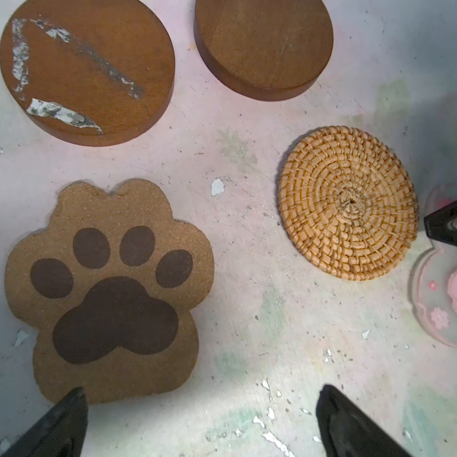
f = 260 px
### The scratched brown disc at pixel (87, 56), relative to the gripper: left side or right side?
Left

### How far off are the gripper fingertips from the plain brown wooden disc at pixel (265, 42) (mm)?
Approx. 218 millimeters

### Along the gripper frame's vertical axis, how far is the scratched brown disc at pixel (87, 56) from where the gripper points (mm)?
117 millimeters up

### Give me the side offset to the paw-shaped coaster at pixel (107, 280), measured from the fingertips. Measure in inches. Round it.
2 inches left

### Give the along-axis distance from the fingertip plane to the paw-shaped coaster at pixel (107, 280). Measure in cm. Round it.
Approx. 6 centimeters

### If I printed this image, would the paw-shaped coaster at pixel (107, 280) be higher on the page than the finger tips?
Yes

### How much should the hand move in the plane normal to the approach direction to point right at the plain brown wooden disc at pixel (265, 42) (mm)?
49 millimeters right, 129 millimeters up

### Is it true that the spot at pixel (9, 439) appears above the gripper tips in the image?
No

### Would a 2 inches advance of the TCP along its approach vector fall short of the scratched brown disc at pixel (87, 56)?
Yes

